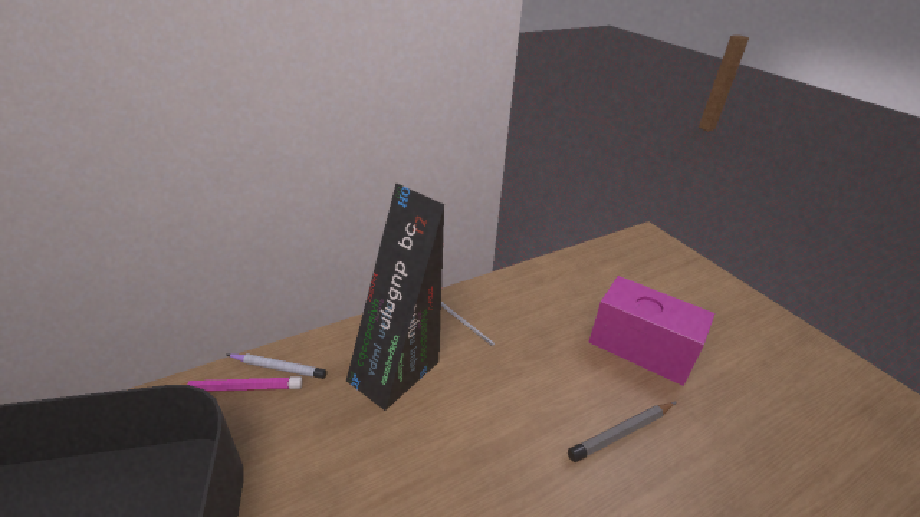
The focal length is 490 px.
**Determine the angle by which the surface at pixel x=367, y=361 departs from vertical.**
23°

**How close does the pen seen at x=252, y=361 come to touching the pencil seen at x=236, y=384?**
0.5 centimeters

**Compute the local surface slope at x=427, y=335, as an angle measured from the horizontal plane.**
90°

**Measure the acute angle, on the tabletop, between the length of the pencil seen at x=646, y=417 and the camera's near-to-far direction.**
60°

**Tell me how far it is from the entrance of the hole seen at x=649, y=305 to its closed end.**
0.3 centimeters

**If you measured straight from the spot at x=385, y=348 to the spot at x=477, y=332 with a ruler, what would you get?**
10.8 centimeters

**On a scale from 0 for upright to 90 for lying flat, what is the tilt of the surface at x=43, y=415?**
0°

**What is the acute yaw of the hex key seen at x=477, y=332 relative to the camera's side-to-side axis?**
47°

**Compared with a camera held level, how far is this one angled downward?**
36°

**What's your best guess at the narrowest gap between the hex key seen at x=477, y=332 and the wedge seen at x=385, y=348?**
3.3 centimeters

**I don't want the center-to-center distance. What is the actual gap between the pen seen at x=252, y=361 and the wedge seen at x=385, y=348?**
1.7 centimeters

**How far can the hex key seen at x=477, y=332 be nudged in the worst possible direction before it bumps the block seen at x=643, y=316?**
9.0 centimeters

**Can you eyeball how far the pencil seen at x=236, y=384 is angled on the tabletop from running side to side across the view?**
5°

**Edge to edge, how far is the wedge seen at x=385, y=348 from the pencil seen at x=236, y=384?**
3.5 centimeters

